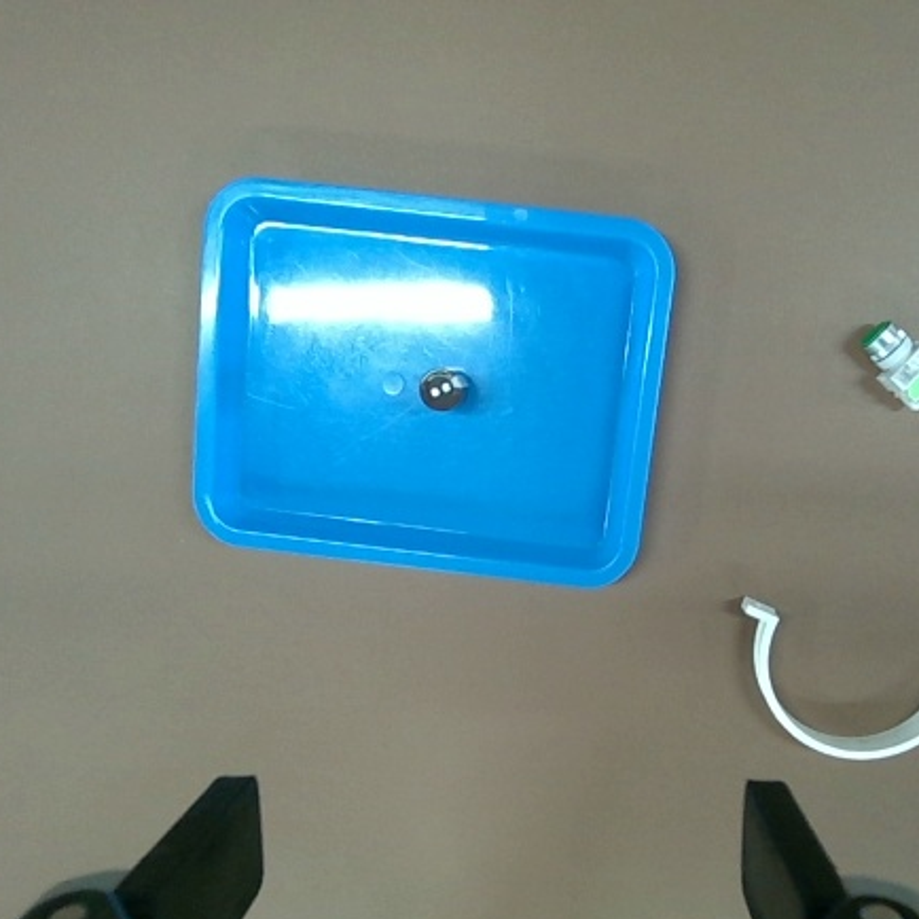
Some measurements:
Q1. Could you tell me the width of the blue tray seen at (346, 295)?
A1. about 32.9 cm

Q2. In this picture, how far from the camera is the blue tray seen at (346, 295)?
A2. about 60.4 cm

